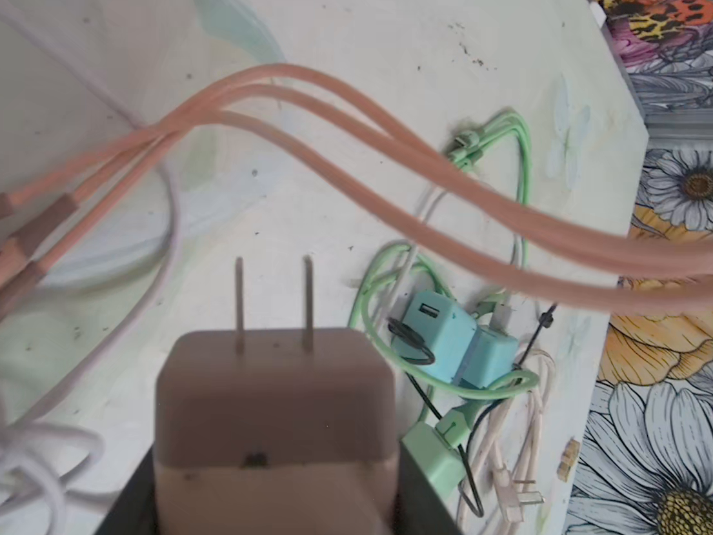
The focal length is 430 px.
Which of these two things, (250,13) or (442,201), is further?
(442,201)

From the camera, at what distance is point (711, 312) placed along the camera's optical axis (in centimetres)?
71.9

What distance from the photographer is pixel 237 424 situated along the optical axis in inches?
2.74

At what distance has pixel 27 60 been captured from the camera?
9.8 cm

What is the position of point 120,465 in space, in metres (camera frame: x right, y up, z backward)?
(-0.083, -0.065, -0.149)

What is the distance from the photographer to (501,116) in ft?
1.05

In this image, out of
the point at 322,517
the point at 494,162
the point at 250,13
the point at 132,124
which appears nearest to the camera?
the point at 322,517

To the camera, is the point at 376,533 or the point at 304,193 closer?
the point at 376,533

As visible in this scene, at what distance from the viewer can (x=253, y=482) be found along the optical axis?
7.2 cm

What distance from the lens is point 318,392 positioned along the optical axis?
0.07 m

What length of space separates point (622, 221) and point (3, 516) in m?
0.72

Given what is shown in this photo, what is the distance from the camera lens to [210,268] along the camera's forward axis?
0.523ft

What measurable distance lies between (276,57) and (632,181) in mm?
653

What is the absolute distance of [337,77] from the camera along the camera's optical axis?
0.19 metres

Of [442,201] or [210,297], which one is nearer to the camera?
[210,297]

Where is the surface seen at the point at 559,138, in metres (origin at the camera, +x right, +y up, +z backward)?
(0.179, 0.112, -0.422)

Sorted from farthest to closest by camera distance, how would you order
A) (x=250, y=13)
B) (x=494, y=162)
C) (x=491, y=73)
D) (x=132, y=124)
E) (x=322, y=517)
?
(x=494, y=162)
(x=491, y=73)
(x=250, y=13)
(x=132, y=124)
(x=322, y=517)

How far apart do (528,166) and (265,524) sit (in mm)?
346

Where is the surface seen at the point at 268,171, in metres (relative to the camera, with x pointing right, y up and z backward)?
(-0.036, 0.037, -0.171)

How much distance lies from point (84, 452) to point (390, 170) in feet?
0.59

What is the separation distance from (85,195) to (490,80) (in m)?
0.27

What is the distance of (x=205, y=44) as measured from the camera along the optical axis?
0.451ft

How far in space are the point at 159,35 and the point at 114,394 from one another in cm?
11.3
